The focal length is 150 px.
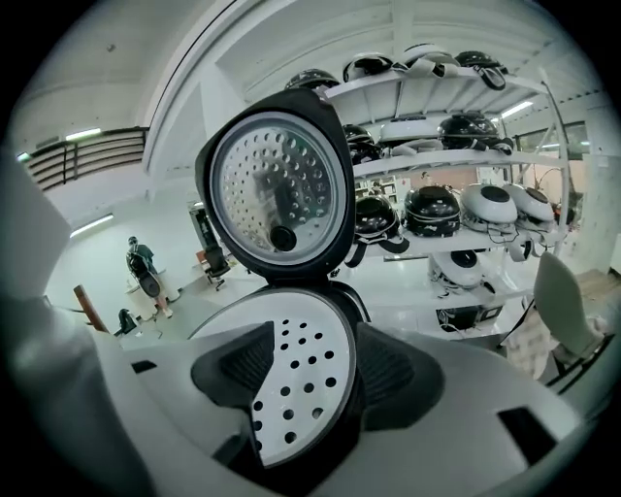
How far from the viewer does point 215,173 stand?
0.669ft

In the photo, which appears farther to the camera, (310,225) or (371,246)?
(371,246)

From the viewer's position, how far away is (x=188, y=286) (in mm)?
3177

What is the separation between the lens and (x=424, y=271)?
3.528 feet

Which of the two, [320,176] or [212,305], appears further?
[212,305]

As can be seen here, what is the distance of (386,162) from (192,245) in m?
4.738

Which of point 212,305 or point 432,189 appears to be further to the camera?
point 212,305

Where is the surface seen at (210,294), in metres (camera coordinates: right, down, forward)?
(-2.574, 1.033, 3.106)

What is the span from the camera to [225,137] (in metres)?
0.168

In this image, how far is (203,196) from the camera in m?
0.225

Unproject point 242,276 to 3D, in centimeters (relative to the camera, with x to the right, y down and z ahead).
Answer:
(-86.6, 28.0, 164.5)

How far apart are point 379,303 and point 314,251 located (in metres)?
0.951

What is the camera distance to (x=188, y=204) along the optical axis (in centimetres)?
377.4

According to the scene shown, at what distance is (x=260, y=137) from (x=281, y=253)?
18.5cm

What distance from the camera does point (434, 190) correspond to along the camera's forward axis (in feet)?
2.122

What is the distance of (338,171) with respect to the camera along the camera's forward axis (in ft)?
0.520

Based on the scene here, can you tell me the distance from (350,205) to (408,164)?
613 millimetres

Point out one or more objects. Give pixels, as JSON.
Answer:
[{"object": "steamer tray", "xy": [291, 383]}]
